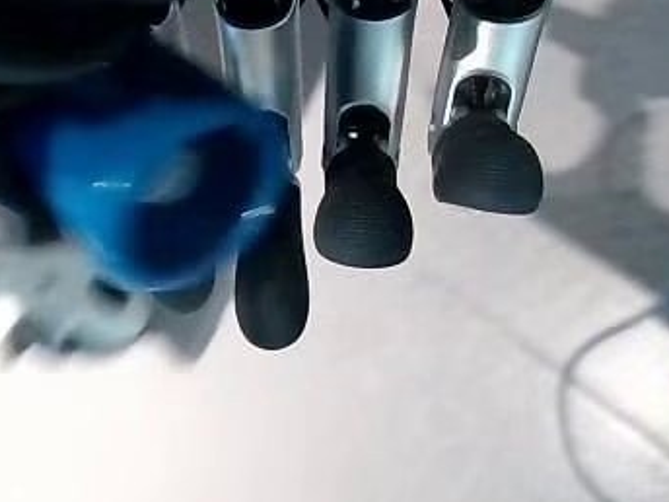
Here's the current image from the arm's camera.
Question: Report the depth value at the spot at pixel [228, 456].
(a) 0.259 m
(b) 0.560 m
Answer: b

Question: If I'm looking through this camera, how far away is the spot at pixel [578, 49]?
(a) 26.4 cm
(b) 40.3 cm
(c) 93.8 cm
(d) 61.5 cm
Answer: b

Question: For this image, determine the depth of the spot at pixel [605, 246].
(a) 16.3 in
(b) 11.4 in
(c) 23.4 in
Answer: a

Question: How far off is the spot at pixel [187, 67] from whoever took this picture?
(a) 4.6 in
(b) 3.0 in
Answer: b

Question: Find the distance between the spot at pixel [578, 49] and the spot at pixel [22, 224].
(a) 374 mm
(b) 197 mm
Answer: a

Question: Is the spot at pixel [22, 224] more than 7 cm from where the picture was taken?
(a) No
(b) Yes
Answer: b

